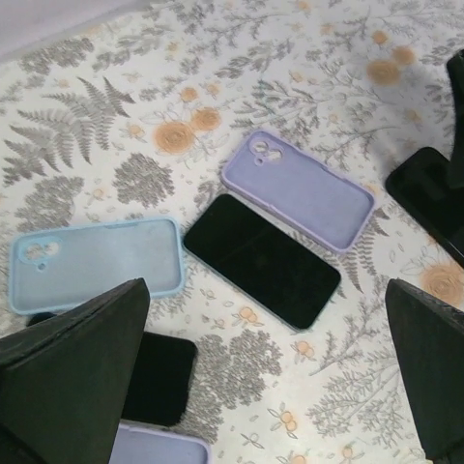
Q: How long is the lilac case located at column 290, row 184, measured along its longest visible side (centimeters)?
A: Approximately 15.4 centimeters.
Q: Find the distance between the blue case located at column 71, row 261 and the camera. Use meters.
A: Roughly 0.380 meters from the viewpoint.
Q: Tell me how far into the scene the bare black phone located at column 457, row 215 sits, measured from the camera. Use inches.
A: Estimated at 16.8 inches.
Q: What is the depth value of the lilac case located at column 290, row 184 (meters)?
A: Roughly 0.430 meters.
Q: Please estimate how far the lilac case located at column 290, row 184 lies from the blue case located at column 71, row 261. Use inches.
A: It's about 8.8 inches.
